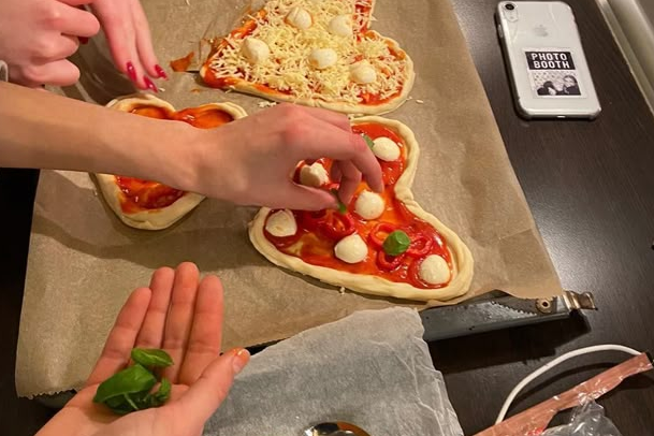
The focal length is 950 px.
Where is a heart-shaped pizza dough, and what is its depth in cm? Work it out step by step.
Location: (369, 230)
Edge pixels: (262, 208), (470, 256)
Size in the image = √((470 - 262)² + (256 - 208)²) = 213 px
True size ≈ 16.4 cm
Depth = focal length × true size / size in the image = 950 × 16.4 / 213 = 73.1 cm
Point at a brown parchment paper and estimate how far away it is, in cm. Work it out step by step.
Location: (218, 232)
Edge pixels: (25, 292), (484, 99)
Size in the image = √((484 - 25)² + (292 - 99)²) = 498 px
True size ≈ 38.4 cm
Depth = focal length × true size / size in the image = 950 × 38.4 / 498 = 73.3 cm
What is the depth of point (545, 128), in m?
0.790
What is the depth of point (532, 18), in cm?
85.3
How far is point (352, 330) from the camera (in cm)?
64.4
